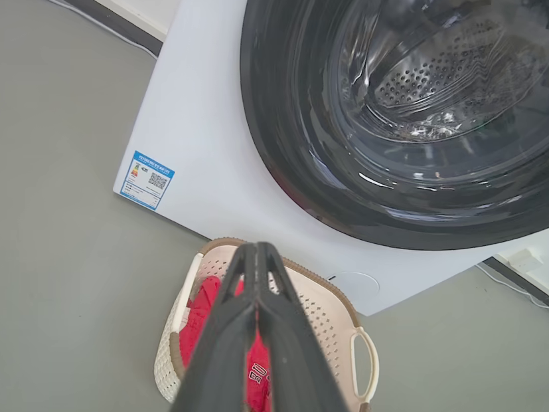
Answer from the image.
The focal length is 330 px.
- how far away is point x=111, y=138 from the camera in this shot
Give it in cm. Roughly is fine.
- 64 centimetres
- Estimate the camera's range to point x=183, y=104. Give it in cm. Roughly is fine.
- 43 centimetres
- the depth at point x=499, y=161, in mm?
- 435 millimetres
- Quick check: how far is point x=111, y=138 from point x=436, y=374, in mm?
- 899 millimetres
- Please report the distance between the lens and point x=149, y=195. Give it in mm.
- 557 millimetres
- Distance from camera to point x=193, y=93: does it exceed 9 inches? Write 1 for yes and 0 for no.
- 1
